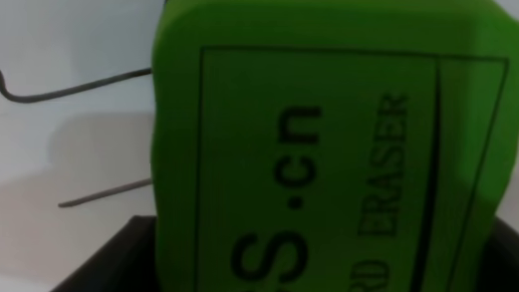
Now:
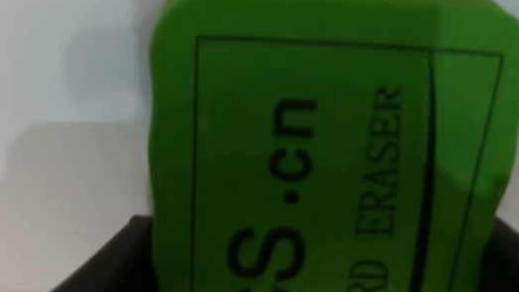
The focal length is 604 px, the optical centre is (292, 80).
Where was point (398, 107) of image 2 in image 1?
moved
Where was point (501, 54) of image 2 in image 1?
moved
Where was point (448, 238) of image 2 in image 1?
moved
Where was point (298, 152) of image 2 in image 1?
moved
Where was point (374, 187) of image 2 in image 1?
moved
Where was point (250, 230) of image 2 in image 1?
moved
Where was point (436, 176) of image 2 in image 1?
moved
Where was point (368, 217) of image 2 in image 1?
moved
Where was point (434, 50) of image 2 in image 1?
moved
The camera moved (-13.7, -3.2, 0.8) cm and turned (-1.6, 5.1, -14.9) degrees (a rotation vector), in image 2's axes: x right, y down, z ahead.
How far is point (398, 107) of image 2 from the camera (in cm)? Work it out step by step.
Match in image 1: it moved, so can't triangulate
Depth by eye: about 8.8 cm
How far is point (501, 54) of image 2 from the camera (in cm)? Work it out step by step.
Match in image 1: it moved, so can't triangulate
Depth by eye: about 8.6 cm
